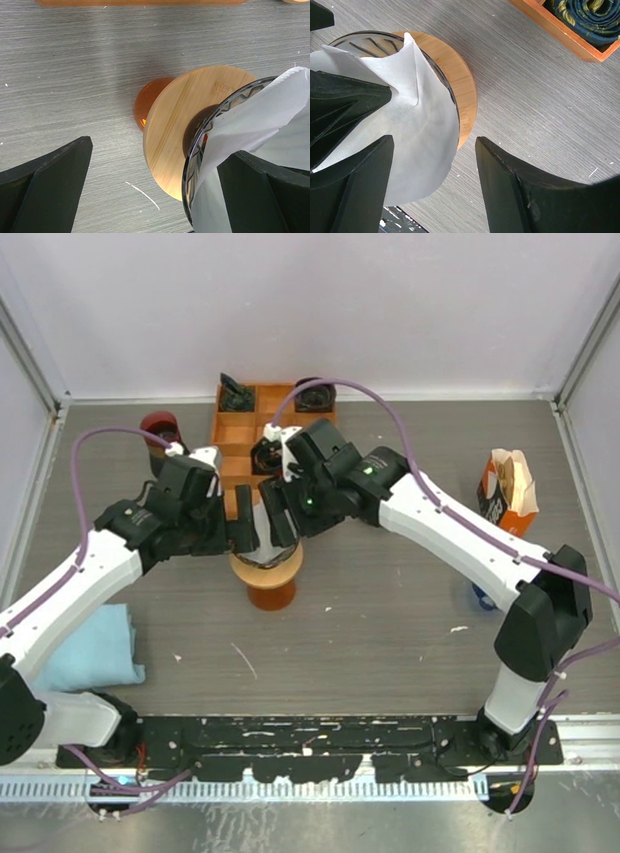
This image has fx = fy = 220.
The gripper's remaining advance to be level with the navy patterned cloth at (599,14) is 142 millimeters.
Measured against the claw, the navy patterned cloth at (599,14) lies right.
